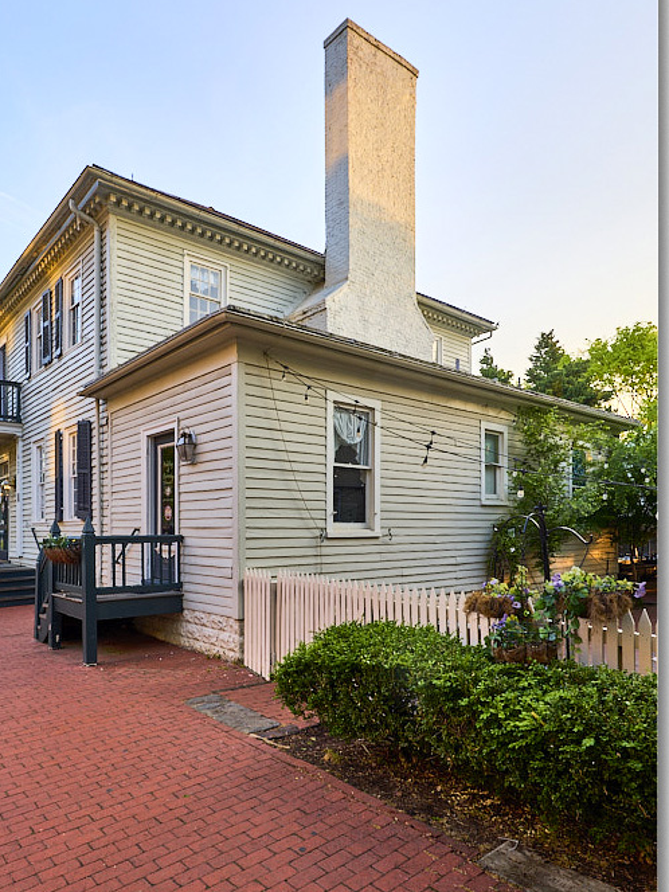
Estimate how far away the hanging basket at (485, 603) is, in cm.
361.5
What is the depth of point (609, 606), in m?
3.35
